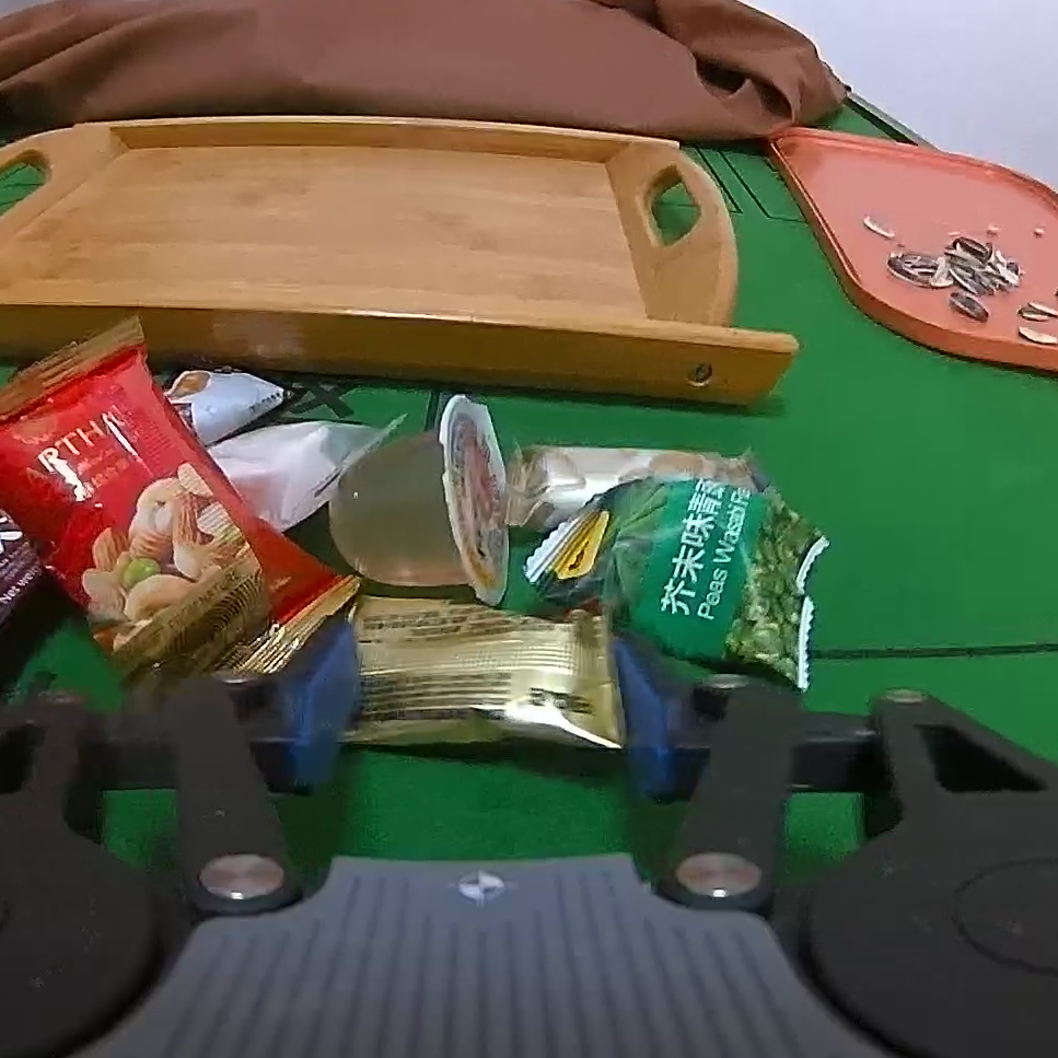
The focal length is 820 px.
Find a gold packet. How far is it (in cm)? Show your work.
Location: (441, 669)
Edges: (485, 741), (487, 607)
Size in pixels = √((487 - 485)² + (741 - 607)²) = 134 px
Physical size ≈ 2.6 cm
Distance = focal length · physical size / size in pixels = 820 · 2.6 / 134 = 15.9 cm
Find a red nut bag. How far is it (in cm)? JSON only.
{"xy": [77, 446], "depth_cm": 16.2}
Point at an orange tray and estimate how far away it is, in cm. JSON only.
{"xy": [928, 195], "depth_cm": 50.1}
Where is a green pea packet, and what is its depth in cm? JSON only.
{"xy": [702, 566], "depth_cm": 18.1}
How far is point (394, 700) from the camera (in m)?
0.152
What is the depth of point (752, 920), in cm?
5.1
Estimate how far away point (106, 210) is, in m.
0.373
